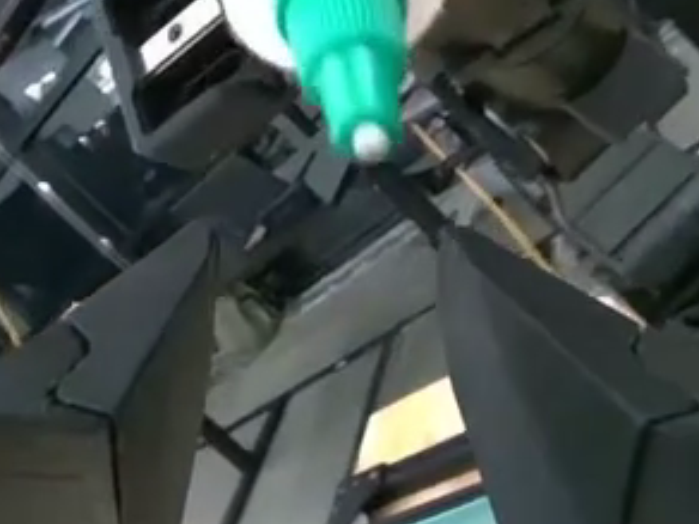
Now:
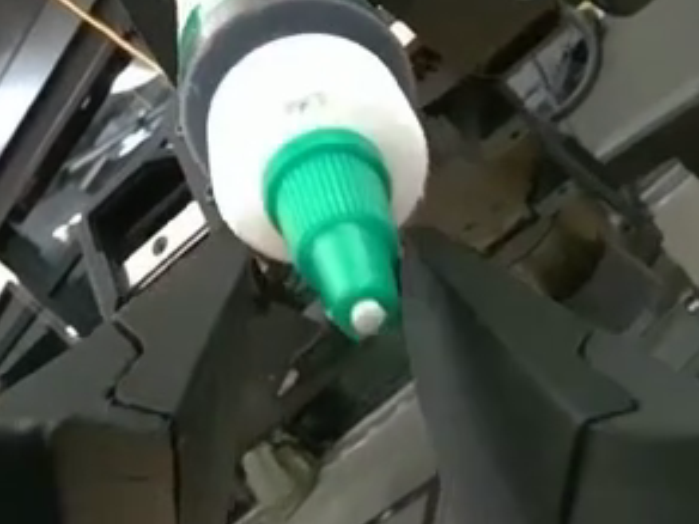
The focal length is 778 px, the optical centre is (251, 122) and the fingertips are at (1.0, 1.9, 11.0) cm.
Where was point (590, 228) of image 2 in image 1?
[613, 20]
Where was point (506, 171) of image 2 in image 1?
out of view
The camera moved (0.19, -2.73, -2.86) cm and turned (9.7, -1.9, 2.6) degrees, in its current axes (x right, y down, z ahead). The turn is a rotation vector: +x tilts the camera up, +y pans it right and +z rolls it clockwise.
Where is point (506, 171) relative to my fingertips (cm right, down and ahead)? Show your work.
Same point in image 1: out of view, so can't triangulate
Depth ≈ 20.4 cm
Right of the camera = (x − centre x) × depth / focal length = (506 − 251) × 20.4 / 778 = 6.7 cm
Down from the camera = (y − centre y) × depth / focal length = (171 − 122) × 20.4 / 778 = 1.3 cm
Offset = (right, down, depth) − fingertips = (6.7, 1.3, 20.4) − (1.0, 1.9, 11.0) = (5.7, -0.6, 9.4) cm
Between the fingers? no
